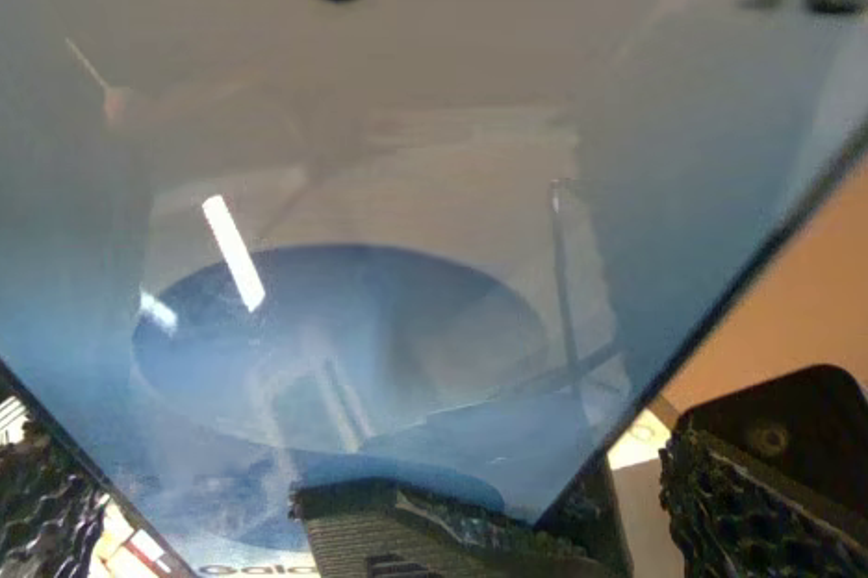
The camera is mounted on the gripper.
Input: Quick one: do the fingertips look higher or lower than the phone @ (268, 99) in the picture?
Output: lower
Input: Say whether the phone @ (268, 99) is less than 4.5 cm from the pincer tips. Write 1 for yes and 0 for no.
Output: 0
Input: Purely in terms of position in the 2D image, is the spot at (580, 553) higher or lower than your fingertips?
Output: lower
